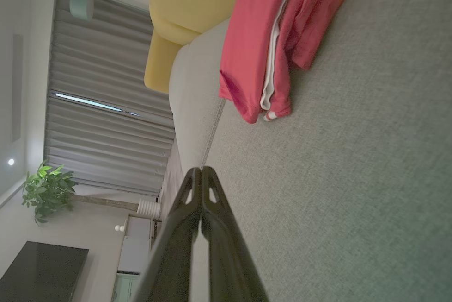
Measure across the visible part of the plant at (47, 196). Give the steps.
Real size ≈ 70.2 cm
Endpoints: (43, 222), (52, 171)
Size in the image = √((52 - 43)² + (222 - 171)²) = 52 px
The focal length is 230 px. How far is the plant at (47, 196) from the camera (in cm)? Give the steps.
Distance = focal length · real size / size in the image = 230 · 70.2 / 52 = 310.5 cm
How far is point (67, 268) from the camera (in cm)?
244.5
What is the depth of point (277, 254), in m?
0.182
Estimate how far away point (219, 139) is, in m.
0.393
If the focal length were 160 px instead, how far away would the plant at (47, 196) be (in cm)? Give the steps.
Distance = focal length · real size / size in the image = 160 · 70.2 / 52 = 216.0 cm
